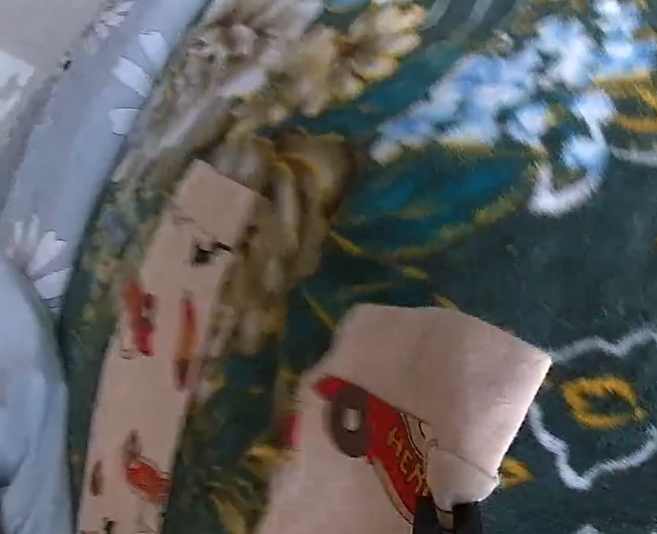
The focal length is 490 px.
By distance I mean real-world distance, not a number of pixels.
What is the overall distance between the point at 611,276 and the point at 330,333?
11.3cm

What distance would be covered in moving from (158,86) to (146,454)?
376 mm

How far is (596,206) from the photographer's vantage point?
0.143 metres

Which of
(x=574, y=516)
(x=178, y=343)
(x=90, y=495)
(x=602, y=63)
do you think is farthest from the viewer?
(x=90, y=495)

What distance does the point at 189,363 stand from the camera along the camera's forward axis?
26.6cm

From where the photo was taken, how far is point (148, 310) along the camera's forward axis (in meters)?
0.320

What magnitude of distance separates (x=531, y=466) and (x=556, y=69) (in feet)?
0.507

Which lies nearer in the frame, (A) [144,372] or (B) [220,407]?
(B) [220,407]

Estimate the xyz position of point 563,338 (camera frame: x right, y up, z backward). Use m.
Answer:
(0.073, -0.020, -0.136)

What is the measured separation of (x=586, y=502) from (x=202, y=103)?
384mm

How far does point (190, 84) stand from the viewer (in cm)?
41.5

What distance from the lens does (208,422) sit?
24.0 cm

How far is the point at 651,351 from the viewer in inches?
4.57

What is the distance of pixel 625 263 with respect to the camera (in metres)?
0.130

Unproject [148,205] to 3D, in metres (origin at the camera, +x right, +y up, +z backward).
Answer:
(-0.150, 0.056, -0.380)

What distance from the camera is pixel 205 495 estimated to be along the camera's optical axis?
0.744 feet

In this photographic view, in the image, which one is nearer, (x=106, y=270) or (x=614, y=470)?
(x=614, y=470)

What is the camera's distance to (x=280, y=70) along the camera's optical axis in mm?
314

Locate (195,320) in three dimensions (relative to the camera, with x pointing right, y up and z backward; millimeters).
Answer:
(-78, -28, -275)

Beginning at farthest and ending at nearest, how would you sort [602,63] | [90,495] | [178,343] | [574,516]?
1. [90,495]
2. [178,343]
3. [602,63]
4. [574,516]

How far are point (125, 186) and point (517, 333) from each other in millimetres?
399

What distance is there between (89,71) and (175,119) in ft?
0.771

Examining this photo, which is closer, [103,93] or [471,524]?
[471,524]
